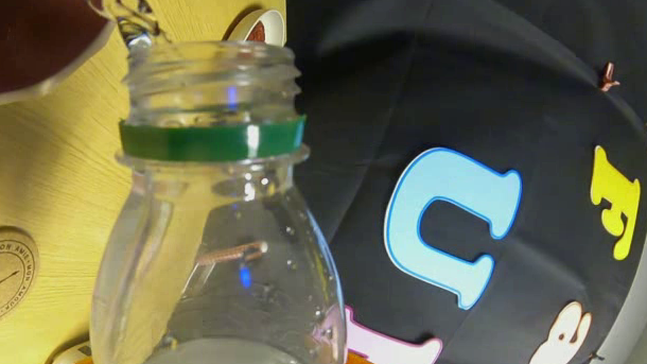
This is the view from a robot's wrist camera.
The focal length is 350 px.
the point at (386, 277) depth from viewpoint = 655 millimetres
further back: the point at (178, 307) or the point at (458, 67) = the point at (458, 67)
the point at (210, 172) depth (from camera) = 70 millimetres
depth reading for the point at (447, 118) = 754 millimetres
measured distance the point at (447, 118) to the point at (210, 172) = 770 millimetres
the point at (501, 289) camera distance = 671 millimetres
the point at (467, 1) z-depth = 763 millimetres
